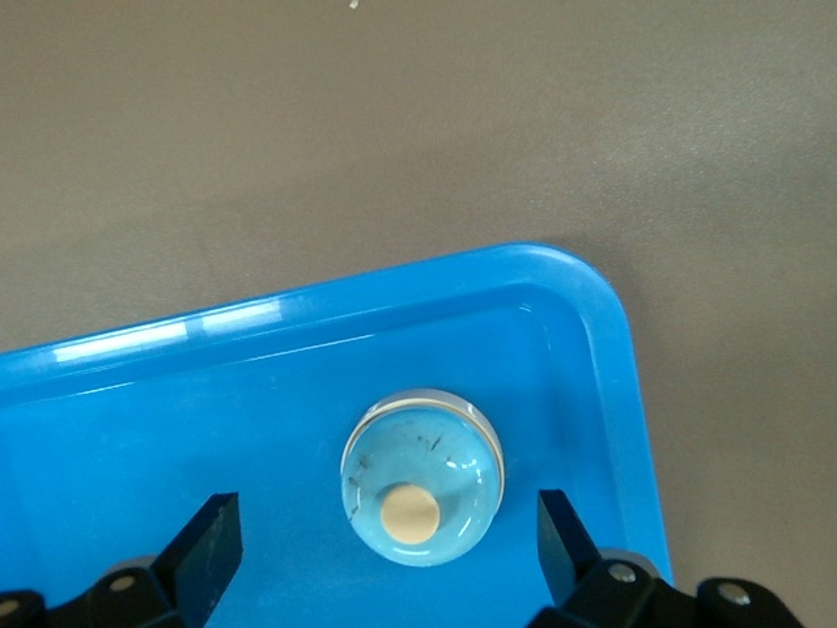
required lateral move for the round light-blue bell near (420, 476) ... Right.
